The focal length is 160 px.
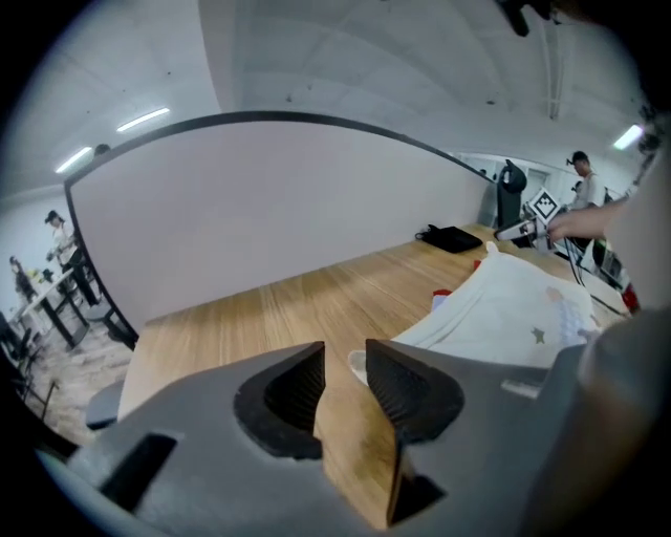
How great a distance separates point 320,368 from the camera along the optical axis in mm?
98

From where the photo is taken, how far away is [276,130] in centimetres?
15.5

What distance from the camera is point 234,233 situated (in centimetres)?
18.8

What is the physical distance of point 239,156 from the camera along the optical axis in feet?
0.492

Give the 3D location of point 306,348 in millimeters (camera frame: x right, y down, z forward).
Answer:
(-23, 55, 97)

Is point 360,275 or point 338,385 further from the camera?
point 360,275

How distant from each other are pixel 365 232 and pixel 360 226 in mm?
20

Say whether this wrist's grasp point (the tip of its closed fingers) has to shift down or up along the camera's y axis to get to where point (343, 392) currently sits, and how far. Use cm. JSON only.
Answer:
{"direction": "down", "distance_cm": 5.3}

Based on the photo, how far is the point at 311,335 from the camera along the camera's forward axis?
165mm

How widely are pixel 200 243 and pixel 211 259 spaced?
0.026 m

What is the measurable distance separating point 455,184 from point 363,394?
1.934ft

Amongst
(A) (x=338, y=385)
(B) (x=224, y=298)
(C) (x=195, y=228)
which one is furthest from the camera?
(B) (x=224, y=298)

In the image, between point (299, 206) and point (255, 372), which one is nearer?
point (255, 372)

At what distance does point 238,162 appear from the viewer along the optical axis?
0.152 m

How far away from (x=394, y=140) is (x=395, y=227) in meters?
0.181

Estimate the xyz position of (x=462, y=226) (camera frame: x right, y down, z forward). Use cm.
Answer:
(51.9, -17.2, 57.3)

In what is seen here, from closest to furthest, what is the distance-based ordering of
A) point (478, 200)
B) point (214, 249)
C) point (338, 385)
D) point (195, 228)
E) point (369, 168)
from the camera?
point (338, 385), point (195, 228), point (214, 249), point (369, 168), point (478, 200)

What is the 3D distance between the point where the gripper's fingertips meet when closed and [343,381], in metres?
0.049

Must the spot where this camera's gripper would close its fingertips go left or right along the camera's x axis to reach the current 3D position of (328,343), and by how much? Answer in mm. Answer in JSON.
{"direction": "left", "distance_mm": 21}

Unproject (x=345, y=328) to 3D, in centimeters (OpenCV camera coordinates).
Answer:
(0.4, 7.1, 17.2)

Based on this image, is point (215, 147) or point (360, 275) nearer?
point (215, 147)

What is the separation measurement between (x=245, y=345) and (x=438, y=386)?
17.9 centimetres

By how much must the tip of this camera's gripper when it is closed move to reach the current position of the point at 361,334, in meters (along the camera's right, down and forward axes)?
(0.014, 0.021, 0.055)

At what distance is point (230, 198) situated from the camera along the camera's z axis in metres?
0.167

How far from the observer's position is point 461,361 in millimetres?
62

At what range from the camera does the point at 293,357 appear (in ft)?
0.276

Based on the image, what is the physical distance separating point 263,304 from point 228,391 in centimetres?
17.0
